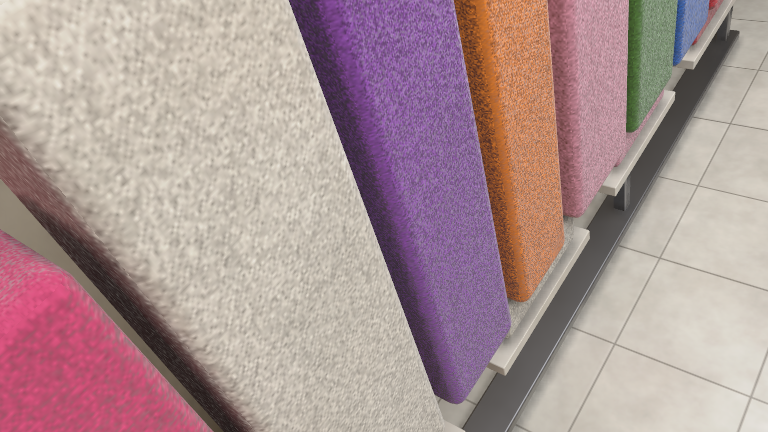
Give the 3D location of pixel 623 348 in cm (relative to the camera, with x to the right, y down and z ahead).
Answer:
(96.2, 53.2, 256.2)

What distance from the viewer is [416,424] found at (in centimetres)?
132.7

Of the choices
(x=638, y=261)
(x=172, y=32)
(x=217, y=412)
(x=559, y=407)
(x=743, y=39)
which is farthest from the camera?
(x=743, y=39)

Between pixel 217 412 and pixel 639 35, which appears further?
pixel 639 35

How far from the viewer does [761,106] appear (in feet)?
10.95

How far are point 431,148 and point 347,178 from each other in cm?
21.4

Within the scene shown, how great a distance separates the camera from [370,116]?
0.93 m

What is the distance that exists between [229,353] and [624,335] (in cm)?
215.5

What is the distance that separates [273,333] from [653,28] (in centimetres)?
152.2

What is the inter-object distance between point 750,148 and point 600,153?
1827mm

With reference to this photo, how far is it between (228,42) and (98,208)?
22.2 cm

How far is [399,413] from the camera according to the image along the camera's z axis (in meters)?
1.25

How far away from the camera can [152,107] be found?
64.0 centimetres

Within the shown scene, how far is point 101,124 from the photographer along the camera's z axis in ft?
1.98

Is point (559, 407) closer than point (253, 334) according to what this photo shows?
No

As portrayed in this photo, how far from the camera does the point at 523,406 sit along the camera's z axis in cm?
245.5

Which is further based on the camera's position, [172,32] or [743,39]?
[743,39]

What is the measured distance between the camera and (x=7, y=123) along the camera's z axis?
55.0cm

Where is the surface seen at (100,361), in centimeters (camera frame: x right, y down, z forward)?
(-30.0, 15.4, 67.4)

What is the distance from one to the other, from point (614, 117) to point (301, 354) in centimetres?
124.4

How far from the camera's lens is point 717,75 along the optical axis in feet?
11.80

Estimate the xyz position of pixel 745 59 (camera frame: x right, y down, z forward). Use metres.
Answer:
(2.060, -0.892, 3.635)

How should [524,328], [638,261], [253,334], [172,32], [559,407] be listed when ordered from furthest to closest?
[638,261] → [559,407] → [524,328] → [253,334] → [172,32]
